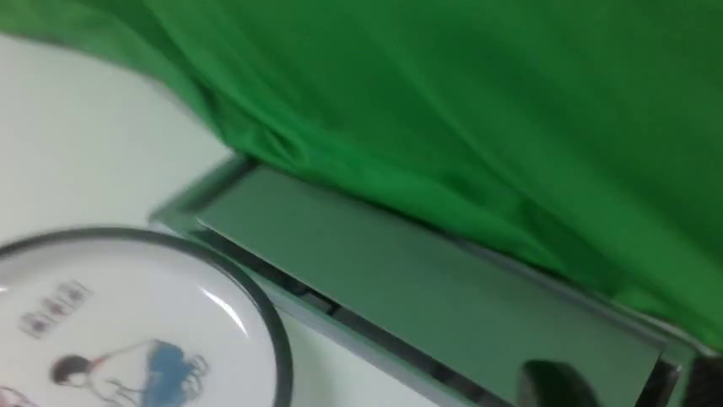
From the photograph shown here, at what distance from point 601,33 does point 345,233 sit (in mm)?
173

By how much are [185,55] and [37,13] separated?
13.0 centimetres

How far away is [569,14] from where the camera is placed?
37.9 centimetres

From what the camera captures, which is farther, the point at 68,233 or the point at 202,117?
the point at 202,117

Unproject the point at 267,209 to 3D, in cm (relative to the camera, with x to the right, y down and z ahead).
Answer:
(-5.6, 0.4, 45.1)

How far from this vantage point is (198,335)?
371 mm

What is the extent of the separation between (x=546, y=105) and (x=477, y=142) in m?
0.049

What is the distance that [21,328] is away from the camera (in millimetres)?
368

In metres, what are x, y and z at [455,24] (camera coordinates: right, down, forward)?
(0.051, -0.096, 0.416)

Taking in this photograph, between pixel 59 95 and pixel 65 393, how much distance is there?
24.6 cm

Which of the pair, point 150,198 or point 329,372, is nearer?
point 329,372

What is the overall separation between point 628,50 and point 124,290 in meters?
0.276

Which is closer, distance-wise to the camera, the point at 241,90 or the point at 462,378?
the point at 462,378

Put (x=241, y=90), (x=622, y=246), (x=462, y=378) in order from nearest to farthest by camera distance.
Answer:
(x=462, y=378)
(x=622, y=246)
(x=241, y=90)

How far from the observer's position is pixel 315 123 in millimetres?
490

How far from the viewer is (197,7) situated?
521 mm

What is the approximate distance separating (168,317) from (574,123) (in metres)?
0.232

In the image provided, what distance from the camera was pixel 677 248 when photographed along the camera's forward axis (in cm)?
41.0

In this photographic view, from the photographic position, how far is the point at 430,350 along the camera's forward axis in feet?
1.264

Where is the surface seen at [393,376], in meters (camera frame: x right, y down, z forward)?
(0.016, 0.085, 0.375)

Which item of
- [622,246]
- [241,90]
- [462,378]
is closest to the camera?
[462,378]

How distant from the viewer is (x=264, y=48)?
1.655 ft

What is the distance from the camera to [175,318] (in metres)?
0.378
